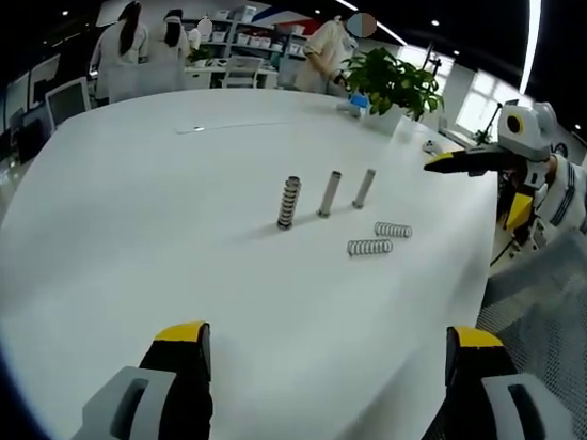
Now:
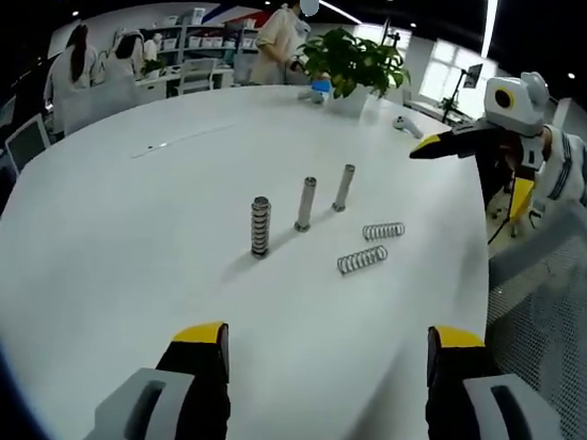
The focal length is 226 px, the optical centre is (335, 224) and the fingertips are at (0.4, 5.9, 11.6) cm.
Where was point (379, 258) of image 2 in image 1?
[384, 249]
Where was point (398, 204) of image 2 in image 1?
[411, 212]
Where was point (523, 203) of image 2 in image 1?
[520, 214]
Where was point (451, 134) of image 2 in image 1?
[464, 153]
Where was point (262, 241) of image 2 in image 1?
[288, 215]
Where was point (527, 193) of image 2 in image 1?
[525, 207]
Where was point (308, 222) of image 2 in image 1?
[329, 210]
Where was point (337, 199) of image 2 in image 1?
[357, 197]
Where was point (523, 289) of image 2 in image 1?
[514, 308]
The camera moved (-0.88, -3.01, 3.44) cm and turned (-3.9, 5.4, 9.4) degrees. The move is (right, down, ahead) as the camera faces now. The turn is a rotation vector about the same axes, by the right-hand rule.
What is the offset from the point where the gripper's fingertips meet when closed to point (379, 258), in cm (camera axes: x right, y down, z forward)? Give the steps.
Match in image 1: (384, 249)
Lens distortion: small
With the camera's turn undone = (384, 249) rotated by (3.9, -5.4, -9.4) degrees = (364, 227)
Parallax in y = 227 - 258 = -31 px
Pixels from centre = 227 - 224 = 3 px
Depth = (focal length × move down - pixels from centre × move ahead) / parallax = (226 × (-3.01) - 3 × 3.44) / (-31) = (-680.26 - 10.32) / (-31) = -690.58 / (-31) = 22.3 cm
Right of the camera ≈ 4.5 cm
Down from the camera ≈ 3.4 cm
Offset = (right, down, depth) - fingertips = (4.5, 3.4, 22.3) - (0.4, 5.9, 11.6) = (4.1, -2.5, 10.7) cm
Between the fingers? no
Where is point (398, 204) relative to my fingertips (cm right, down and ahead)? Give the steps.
Match in image 1: (411, 212)
Lens distortion: small
With the camera's turn undone = (411, 212) rotated by (3.9, -5.4, -9.4) degrees = (384, 187)
Parallax in y = 187 - 204 = -17 px
Pixels from centre = 187 - 224 = -37 px
Depth = (focal length × move down - pixels from centre × move ahead) / parallax = (226 × (-3.01) - (-37) × 3.44) / (-17) = (-680.26 - (-127.28)) / (-17) = -552.98 / (-17) = 32.5 cm
Right of the camera ≈ 9.4 cm
Down from the camera ≈ -2.9 cm
Offset = (right, down, depth) - fingertips = (9.4, -2.9, 32.5) - (0.4, 5.9, 11.6) = (9.0, -8.8, 20.9) cm
Between the fingers? no
